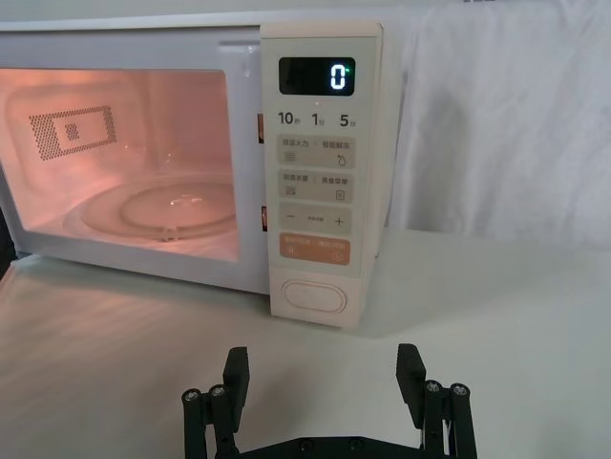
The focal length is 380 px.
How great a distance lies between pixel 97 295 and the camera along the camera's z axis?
15.52 inches

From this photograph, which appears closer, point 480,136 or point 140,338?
point 140,338

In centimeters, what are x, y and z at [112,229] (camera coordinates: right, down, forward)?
(-22.1, -0.3, 42.9)

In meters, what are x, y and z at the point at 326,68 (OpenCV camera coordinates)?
(0.015, -0.108, 0.248)

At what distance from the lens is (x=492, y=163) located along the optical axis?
0.564 meters

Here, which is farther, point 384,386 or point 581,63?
point 581,63

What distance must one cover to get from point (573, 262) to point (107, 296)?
1.804 feet

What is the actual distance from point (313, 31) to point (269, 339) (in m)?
0.249

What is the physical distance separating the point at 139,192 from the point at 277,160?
13.08 inches

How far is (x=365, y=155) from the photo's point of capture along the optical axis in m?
0.267

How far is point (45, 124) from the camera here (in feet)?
1.526

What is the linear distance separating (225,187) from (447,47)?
373 mm

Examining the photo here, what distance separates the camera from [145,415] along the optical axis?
266 millimetres

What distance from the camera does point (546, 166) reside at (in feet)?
1.786

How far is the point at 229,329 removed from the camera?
1.146 ft

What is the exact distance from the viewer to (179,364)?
310 mm

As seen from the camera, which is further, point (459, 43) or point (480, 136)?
point (480, 136)

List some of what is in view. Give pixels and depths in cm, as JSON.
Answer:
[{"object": "orange key", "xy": [315, 251], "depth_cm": 30.7}, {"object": "button", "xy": [313, 295], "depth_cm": 32.6}]
